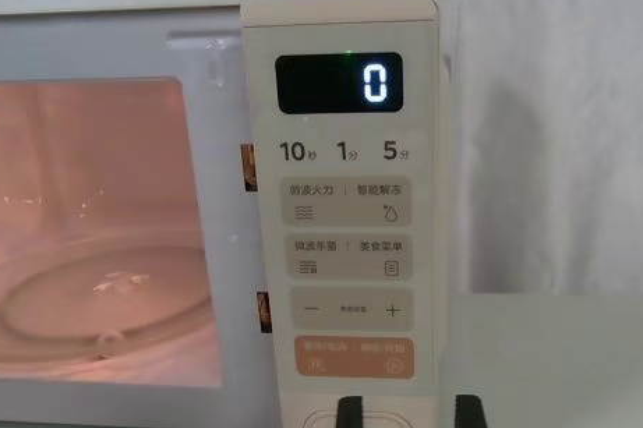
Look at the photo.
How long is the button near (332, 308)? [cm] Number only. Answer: 5.8
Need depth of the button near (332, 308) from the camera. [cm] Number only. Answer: 26.3
